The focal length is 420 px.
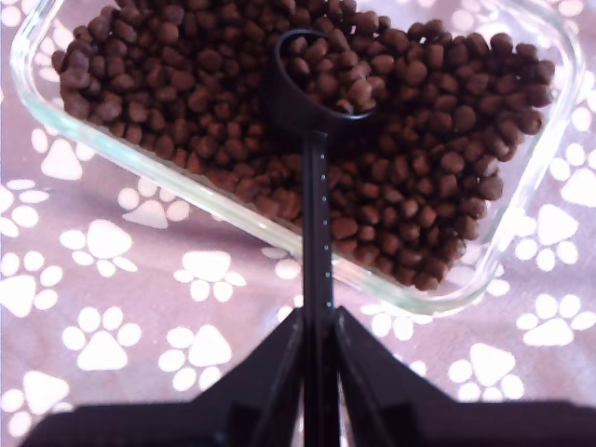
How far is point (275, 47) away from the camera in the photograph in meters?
0.153

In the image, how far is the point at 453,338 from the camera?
0.203 m

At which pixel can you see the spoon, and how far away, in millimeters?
(317, 186), 143 millimeters

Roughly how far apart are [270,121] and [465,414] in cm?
13.1

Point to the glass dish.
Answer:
[234, 209]

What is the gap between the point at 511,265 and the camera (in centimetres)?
20.2

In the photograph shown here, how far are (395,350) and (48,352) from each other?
164mm

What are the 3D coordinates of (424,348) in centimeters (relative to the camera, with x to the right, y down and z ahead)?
(5.7, 5.7, 20.2)

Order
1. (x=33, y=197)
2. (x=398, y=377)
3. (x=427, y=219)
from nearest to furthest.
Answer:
(x=398, y=377)
(x=427, y=219)
(x=33, y=197)

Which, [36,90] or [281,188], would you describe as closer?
[281,188]

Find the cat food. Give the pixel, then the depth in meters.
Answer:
[419,158], 0.163 meters

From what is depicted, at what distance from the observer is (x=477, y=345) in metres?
0.203

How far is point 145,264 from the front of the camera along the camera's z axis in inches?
7.60

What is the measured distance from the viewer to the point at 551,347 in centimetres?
20.2

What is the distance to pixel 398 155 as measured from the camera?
0.167m

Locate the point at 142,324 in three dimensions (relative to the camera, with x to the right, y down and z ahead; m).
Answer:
(-0.077, 0.045, 0.201)

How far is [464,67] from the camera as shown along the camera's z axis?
16.2cm

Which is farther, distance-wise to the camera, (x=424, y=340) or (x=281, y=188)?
(x=424, y=340)

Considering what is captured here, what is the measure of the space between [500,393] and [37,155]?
250mm

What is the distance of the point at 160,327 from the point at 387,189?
12.4 centimetres
